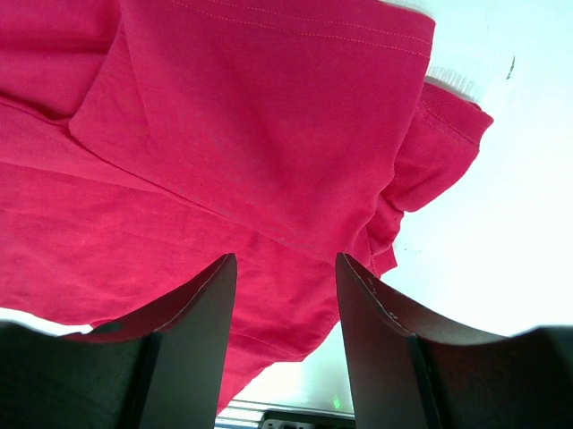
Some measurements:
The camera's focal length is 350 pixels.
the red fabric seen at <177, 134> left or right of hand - Left
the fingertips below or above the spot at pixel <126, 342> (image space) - Above
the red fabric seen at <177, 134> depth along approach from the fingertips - 3.4 in
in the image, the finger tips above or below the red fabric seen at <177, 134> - Below
